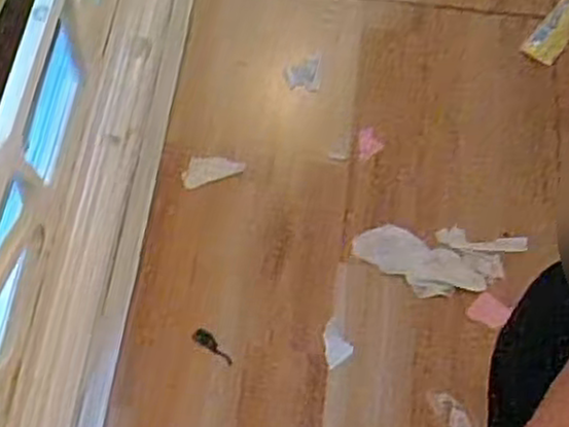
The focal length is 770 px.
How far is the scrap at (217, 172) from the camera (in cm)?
81.9
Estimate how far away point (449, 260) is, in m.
0.787
